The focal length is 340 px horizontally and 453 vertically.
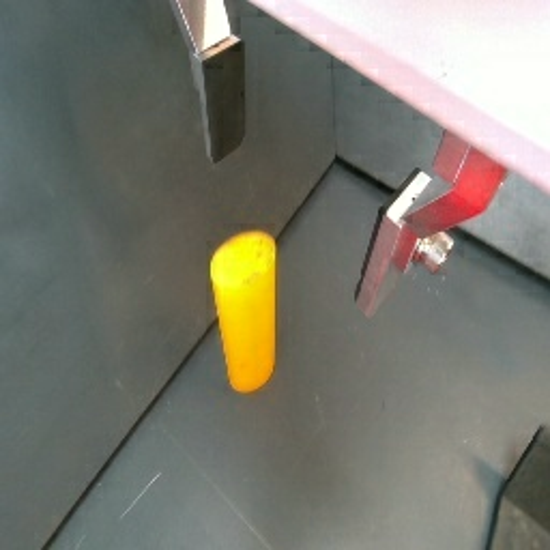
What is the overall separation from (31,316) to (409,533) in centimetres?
24.4

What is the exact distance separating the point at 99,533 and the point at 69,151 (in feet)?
0.580

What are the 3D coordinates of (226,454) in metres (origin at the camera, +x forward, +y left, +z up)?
(0.224, 0.028, -0.089)

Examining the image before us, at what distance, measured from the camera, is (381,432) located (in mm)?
229

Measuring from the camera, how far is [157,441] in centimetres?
22.8

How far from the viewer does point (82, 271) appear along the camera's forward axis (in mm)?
208

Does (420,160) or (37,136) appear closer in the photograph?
(37,136)

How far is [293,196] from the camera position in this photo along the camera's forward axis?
0.310 meters

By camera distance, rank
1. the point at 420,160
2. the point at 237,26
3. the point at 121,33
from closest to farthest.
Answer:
the point at 121,33
the point at 237,26
the point at 420,160

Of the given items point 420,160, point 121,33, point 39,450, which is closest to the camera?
point 39,450

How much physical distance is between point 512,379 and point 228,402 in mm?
208

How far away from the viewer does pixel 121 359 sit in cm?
22.1

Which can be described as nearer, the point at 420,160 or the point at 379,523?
the point at 379,523

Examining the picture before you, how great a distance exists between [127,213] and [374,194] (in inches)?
9.03

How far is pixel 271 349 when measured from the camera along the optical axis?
0.742ft

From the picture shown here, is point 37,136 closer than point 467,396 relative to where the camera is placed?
Yes

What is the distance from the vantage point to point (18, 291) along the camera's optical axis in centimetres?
18.9

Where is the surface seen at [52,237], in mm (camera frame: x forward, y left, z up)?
(199, 129, 18)

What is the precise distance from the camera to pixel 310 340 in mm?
262

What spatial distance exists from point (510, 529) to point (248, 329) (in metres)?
0.178

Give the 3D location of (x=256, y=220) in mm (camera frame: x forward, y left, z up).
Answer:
(285, 10, 36)

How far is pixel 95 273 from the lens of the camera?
212 mm

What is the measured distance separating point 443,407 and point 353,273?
0.337 ft
